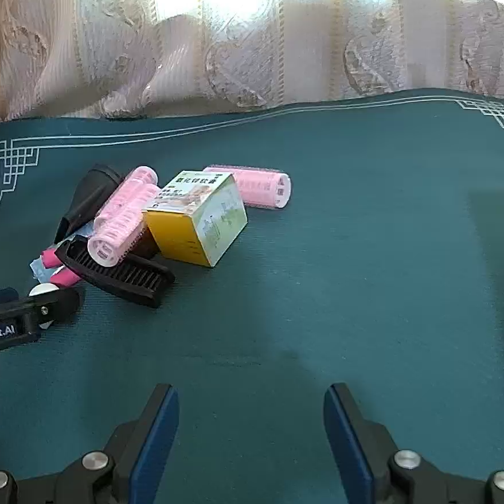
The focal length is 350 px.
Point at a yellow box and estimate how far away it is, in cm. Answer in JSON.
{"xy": [198, 215], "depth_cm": 20.4}
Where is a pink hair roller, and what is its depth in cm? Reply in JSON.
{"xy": [261, 186], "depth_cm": 24.3}
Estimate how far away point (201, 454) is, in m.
0.149
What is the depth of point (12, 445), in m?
0.168
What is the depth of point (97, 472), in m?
0.070
